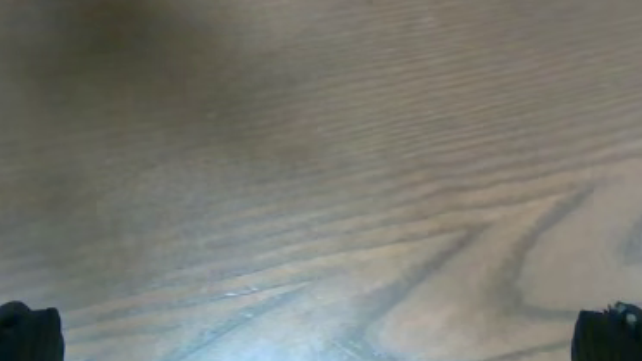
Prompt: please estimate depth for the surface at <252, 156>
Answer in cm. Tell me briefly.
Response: The distance between the lens and the surface at <252, 156> is 29.6 centimetres.

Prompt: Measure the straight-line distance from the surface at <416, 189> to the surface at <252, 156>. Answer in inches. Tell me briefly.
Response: The real-world distance between the surface at <416, 189> and the surface at <252, 156> is approximately 3.7 inches.

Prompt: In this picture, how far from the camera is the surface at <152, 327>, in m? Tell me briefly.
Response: The camera sees the surface at <152, 327> at a depth of 0.271 metres.

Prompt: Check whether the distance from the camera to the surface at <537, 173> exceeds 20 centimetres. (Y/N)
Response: Y

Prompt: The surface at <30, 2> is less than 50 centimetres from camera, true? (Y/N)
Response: Y

